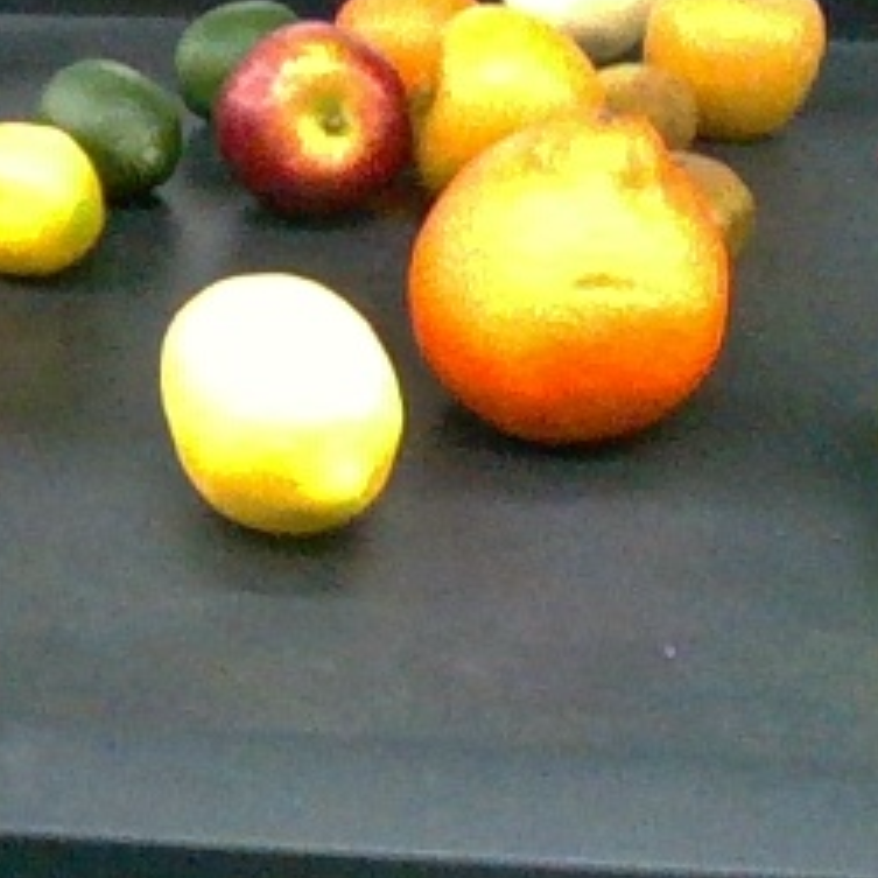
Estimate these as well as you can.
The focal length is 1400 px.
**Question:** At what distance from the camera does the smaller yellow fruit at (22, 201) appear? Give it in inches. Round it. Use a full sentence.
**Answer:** From where the picture was taken, the smaller yellow fruit at (22, 201) is about 21 in away.

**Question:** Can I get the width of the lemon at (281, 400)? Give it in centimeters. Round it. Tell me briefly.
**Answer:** The lemon at (281, 400) is roughly 7 cm across.

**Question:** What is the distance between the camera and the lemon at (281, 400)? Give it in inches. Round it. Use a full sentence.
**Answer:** The lemon at (281, 400) appears at a camera distance of 14 in.

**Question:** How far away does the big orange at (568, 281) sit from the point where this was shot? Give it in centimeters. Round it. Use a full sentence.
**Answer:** The camera is separated from the big orange at (568, 281) by 40 cm.

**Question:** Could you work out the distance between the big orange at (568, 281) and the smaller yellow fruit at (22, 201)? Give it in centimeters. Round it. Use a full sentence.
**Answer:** The 3D distance between the big orange at (568, 281) and the smaller yellow fruit at (22, 201) comes to 23 cm.

